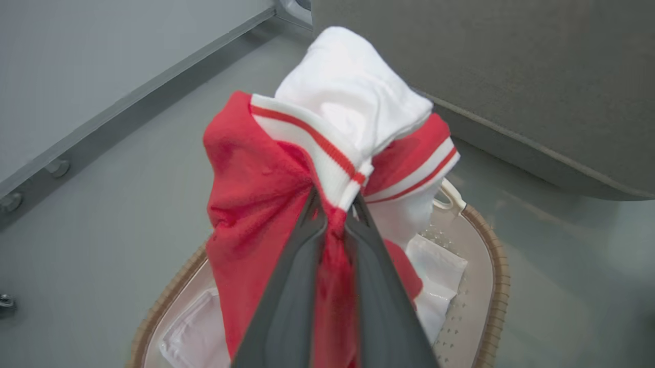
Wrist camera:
Measured from the camera, the white liner sheet at (440, 266) is 27.1 centimeters away.
The spot at (329, 182) is at a depth of 8.5 centimeters.
For the spot at (384, 89) versus the spot at (380, 14), closer to the camera is the spot at (384, 89).
Looking through the camera, the spot at (62, 32) is about 32.7 centimeters away.
From the viewpoint of this photo, the spot at (148, 346) is 18.8 centimeters away.
Relative to the camera, the spot at (585, 128) is deeper than the spot at (354, 157) by 17.2 centimeters.
